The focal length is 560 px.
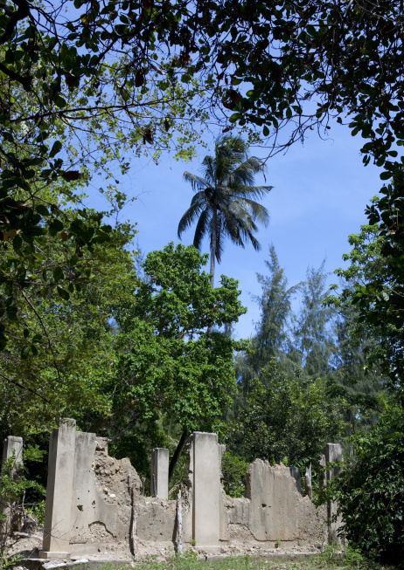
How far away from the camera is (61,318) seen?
12.4 meters

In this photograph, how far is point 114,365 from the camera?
54.1 feet

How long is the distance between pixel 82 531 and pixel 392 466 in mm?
5785

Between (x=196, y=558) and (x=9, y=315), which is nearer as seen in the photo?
(x=9, y=315)

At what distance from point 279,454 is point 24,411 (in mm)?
12595

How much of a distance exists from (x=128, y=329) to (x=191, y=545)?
895cm

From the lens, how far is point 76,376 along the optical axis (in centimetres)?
1436

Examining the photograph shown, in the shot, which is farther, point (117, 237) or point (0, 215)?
point (117, 237)

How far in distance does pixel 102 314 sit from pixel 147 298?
752 cm

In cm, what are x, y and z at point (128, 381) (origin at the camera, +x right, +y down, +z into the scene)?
(-236, 308, 1797)

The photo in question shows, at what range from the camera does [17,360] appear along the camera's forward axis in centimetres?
894

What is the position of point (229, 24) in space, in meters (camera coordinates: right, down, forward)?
(0.25, -2.33, 4.97)

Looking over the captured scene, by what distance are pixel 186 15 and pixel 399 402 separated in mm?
12243

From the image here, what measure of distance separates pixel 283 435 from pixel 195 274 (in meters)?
7.12

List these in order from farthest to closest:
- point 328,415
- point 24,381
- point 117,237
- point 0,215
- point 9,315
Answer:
point 328,415 > point 117,237 > point 24,381 > point 9,315 > point 0,215

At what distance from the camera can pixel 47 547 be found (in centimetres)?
962

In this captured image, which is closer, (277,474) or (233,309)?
(277,474)

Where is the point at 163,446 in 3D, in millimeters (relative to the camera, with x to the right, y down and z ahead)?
(-1438, 6111, 21256)

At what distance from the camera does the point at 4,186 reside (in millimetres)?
3400

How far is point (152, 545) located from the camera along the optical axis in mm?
10751

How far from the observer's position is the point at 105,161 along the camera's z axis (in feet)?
24.8

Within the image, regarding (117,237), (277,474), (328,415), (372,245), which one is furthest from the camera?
(328,415)

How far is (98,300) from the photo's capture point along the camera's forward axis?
12.2m
